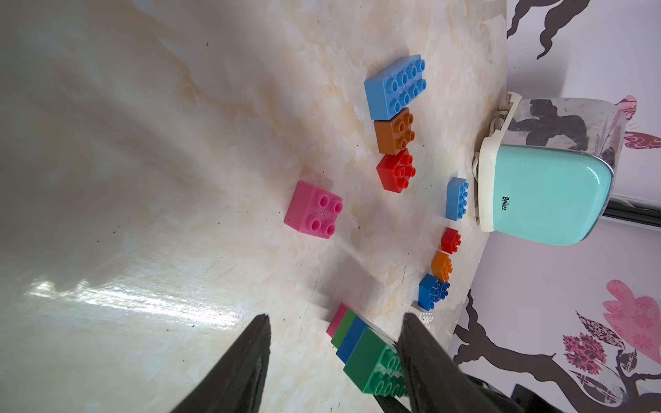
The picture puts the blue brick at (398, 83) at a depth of 18.9 cm.
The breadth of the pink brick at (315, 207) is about 3.5 cm.
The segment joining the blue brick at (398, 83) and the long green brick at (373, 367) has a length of 19.7 cm.
